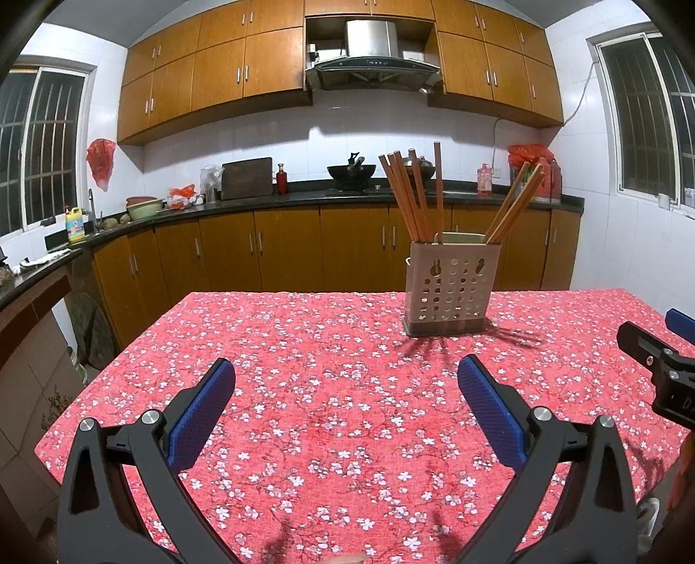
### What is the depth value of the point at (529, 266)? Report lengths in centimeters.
Approximately 155.1 cm.

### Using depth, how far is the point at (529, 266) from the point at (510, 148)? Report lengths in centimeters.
roughly 104.0 cm

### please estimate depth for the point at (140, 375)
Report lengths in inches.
Close to 10.9 in.

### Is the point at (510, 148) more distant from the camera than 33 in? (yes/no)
Yes

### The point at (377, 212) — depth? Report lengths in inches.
That's 56.5 in.

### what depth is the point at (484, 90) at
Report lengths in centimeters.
About 131.1 cm from the camera.

